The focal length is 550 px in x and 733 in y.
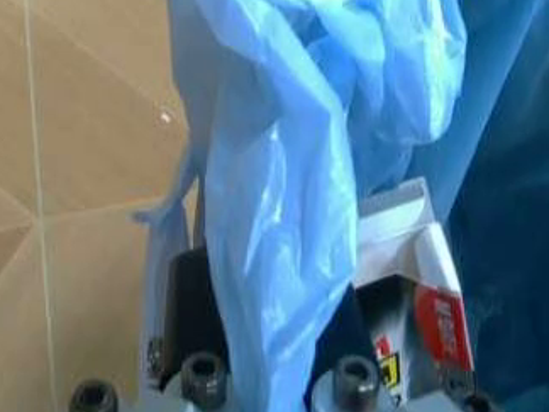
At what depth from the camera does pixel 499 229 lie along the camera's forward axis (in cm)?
24.3

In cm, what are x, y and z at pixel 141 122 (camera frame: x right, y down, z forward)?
(-13.1, -6.1, 53.3)

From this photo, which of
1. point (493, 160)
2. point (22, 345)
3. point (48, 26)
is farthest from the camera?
point (48, 26)

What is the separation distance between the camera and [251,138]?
8.6cm

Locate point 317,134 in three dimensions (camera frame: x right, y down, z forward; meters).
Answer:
(0.006, -0.008, 0.085)

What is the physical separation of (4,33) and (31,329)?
248 mm

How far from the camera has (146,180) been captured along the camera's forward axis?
1.676ft

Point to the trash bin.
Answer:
(546,83)

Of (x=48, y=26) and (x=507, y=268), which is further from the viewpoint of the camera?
(x=48, y=26)

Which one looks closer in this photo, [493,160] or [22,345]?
[493,160]

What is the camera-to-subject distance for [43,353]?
431mm

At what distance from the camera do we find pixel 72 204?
0.49m

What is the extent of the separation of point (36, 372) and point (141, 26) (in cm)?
29.4

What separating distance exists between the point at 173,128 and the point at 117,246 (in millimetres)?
109

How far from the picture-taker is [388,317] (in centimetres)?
18.8

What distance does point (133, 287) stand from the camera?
0.47 meters

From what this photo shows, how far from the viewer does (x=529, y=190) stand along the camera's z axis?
22.7 cm

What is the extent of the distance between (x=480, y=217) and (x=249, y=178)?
0.18 metres
